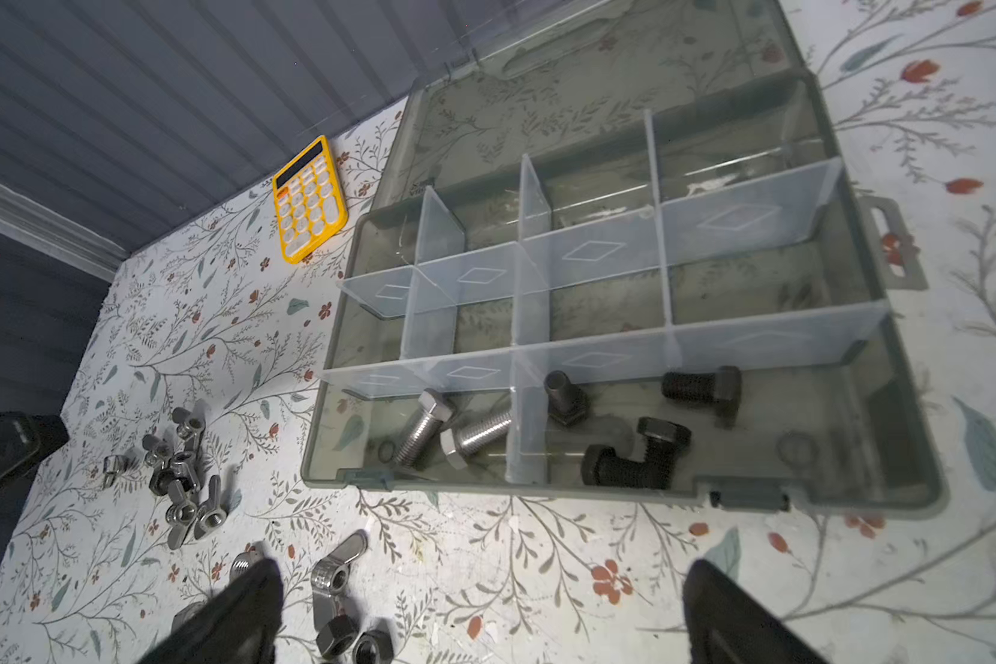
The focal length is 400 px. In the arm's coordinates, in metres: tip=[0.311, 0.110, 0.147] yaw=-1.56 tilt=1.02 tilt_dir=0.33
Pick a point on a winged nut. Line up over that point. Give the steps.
Winged nut: pixel (334, 576)
Where the gripper would land: (601, 575)
Gap right in the image ≈ -0.167 m
Gap up in the image ≈ 0.000 m
Image right, in the arm's axes = (cos(yaw), sin(yaw)) = (cos(-1.56), sin(-1.56)) = (0.011, -1.000)
Image up, in the arm's axes = (-sin(yaw), cos(yaw)) = (1.000, 0.011)
Move = gap right × image right + gap up × image up = -0.167 × (0.011, -1.000) + 0.000 × (1.000, 0.011) = (-0.002, 0.167) m
Target = tip + move = (0.311, 0.110) + (-0.002, 0.167) = (0.309, 0.277) m
Distance to move = √((-0.002)² + 0.167²) = 0.167 m
Lined up to begin with (within 0.02 m)? 0.167 ≥ 0.02, so no
